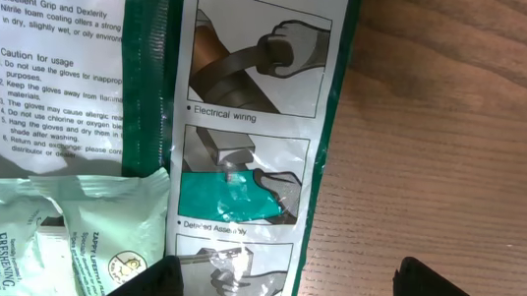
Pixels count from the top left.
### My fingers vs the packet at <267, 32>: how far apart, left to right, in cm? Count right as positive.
-0.6

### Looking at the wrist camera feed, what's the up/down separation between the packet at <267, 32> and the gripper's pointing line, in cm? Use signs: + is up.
+6.3

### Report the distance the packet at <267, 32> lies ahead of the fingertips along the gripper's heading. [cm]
5.5

